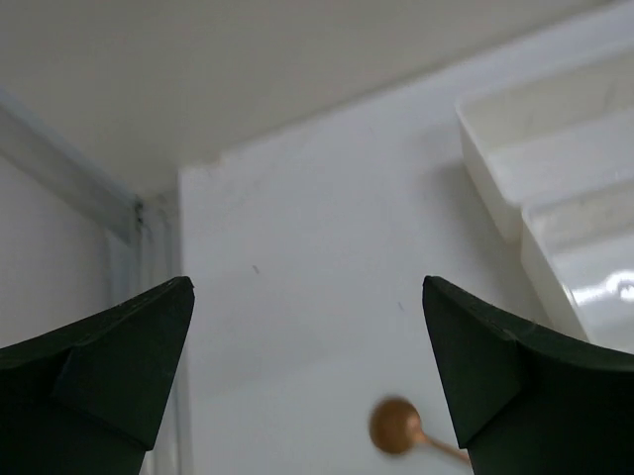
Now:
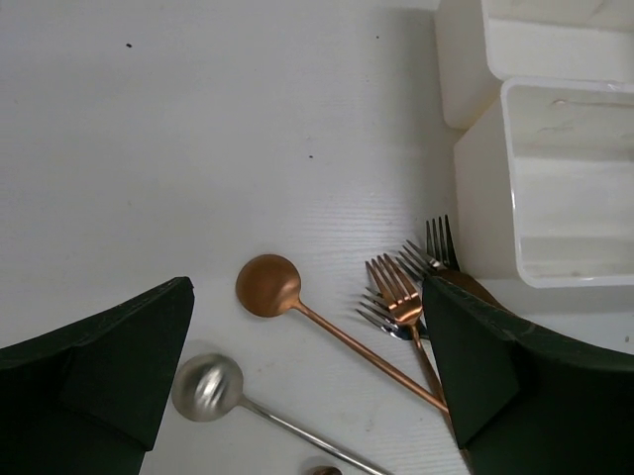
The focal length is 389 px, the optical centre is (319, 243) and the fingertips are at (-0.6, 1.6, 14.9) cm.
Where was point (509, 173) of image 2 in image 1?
[552, 269]
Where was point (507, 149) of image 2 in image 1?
[544, 253]
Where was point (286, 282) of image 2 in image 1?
[408, 419]
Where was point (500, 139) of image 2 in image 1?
[537, 247]
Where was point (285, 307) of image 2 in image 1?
[414, 439]
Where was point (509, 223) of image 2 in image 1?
[572, 313]
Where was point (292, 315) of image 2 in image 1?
[423, 447]
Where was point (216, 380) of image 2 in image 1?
out of view
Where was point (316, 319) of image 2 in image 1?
[441, 445]
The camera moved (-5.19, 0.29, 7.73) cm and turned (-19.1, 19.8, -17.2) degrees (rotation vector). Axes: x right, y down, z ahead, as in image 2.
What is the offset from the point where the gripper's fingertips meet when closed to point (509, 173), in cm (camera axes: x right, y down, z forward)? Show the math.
In image 1: (552, 269)
Lens distortion: small
Corrected for the turn = (552, 269) rotated by (19.1, -19.8, 17.2) degrees = (400, 185)
Shift in x = 400 - 509 = -109 px
Pixels from centre = 400 - 319 = 81 px
Depth = (focal length · move right - pixels from centre · move ahead) / shift = (389 · (-5.19) - 81 · 7.73) / (-109) = (-2018.91 - 626.13) / (-109) = -2645.04 / (-109) = 24.3 cm
Right of the camera = (x - centre x) · depth / focal length = (509 - 319) · 24.3 / 389 = 11.9 cm
Down from the camera = (y - centre y) · depth / focal length = (173 - 243) · 24.3 / 389 = -4.4 cm
Offset = (right, down, depth) - fingertips = (11.9, -4.4, 24.3) - (-0.6, 1.6, 14.9) = (12.5, -6.0, 9.4) cm
Would the fingertips close on that exact spot? no
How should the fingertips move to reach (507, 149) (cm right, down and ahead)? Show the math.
In image 1: (544, 253)
Lens distortion: small
Corrected for the turn = (544, 253) rotated by (19.1, -19.8, 17.2) degrees = (400, 169)
Shift in x = 400 - 507 = -107 px
Pixels from centre = 400 - 319 = 81 px
Depth = (focal length · move right - pixels from centre · move ahead) / shift = (389 · (-5.19) - 81 · 7.73) / (-107) = (-2018.91 - 626.13) / (-107) = -2645.04 / (-107) = 24.7 cm
Right of the camera = (x - centre x) · depth / focal length = (507 - 319) · 24.7 / 389 = 11.9 cm
Down from the camera = (y - centre y) · depth / focal length = (149 - 243) · 24.7 / 389 = -6.0 cm
Offset = (right, down, depth) - fingertips = (11.9, -6.0, 24.7) - (-0.6, 1.6, 14.9) = (12.5, -7.6, 9.8) cm
Would the fingertips close on that exact spot? no
